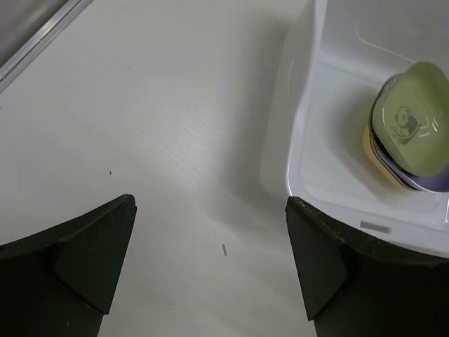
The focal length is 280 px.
**Question:** How far should I advance the hand so its fingertips are level with the green plate at (410, 111)? Tell me briefly.
**Answer:** Close to 24.0 cm.

**Question:** how far in front of the tool tip is the white plastic bin at (345, 45), along the approach
Tell me briefly.
**Answer:** Roughly 35.2 cm.

**Question:** How far to the left or right of where the gripper is pointing is the white plastic bin at (345, 45)? Tell me briefly.
**Answer:** Estimate: 20.5 cm to the right.

